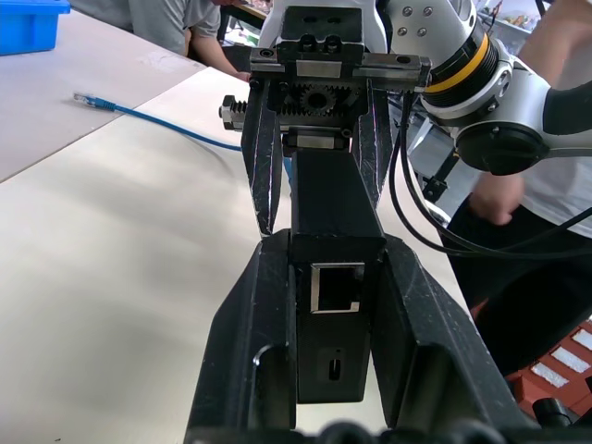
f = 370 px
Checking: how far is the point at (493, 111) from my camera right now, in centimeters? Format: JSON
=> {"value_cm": 27}
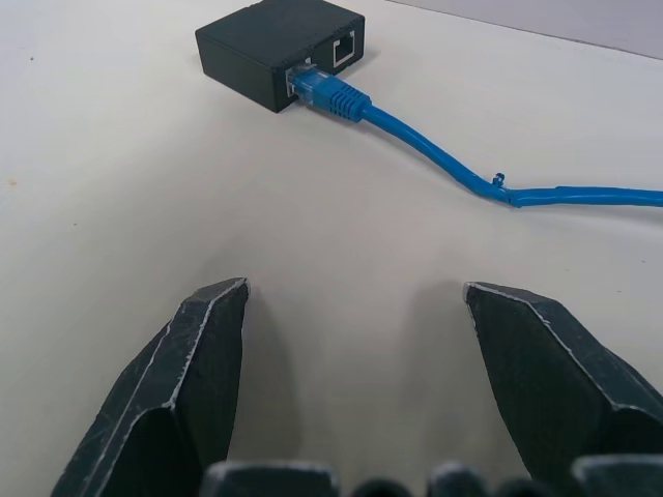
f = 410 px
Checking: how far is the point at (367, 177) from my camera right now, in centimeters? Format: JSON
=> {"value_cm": 14}
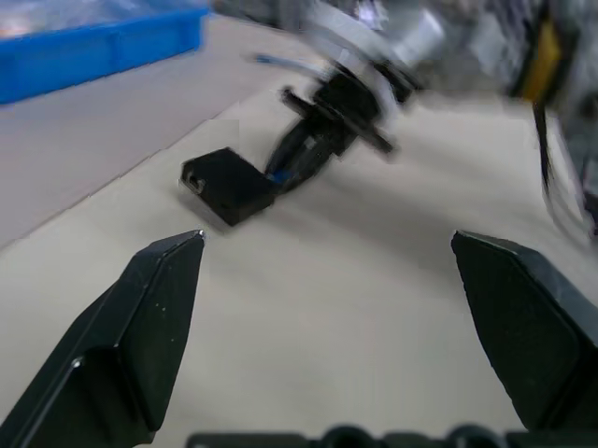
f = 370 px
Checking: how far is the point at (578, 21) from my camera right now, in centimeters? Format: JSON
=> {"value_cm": 23}
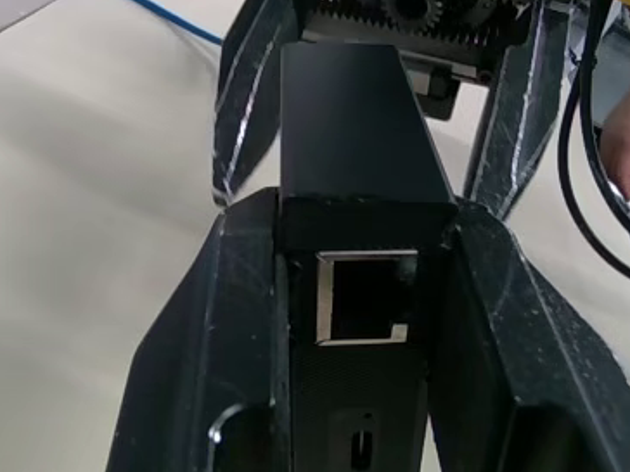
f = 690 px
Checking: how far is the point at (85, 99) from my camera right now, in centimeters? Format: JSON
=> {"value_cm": 33}
